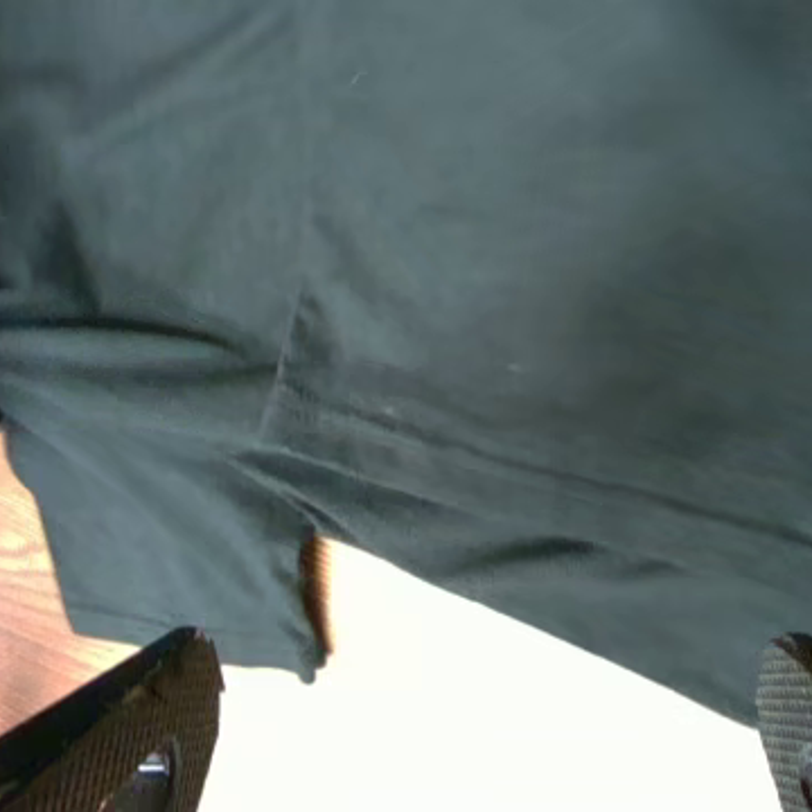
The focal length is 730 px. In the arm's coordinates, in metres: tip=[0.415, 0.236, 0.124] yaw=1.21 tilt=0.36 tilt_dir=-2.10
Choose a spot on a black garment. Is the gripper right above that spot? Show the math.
Black garment: pixel (632, 303)
Spot straight below the gripper: (650, 368)
Error right in the image ~ -0.007 m
Error up in the image ~ 0.019 m
Image right, in the arm's axes = (cos(yaw), sin(yaw)) = (cos(1.21), sin(1.21)) = (0.353, 0.936)
Image up, in the arm's axes = (-sin(yaw), cos(yaw)) = (-0.936, 0.353)
Move = error right * image right + error up * image up = -0.007 * (0.353, 0.936) + 0.019 * (-0.936, 0.353) = (-0.020, 0.000) m
New position = tip + move = (0.415, 0.236) + (-0.020, 0.000) = (0.395, 0.236) m
Length of the move = sqrt((-0.020)**2 + 0.000**2) = 0.02000 m
Lined up (within 0.02 m)? 0.02000 >= 0.02, so no
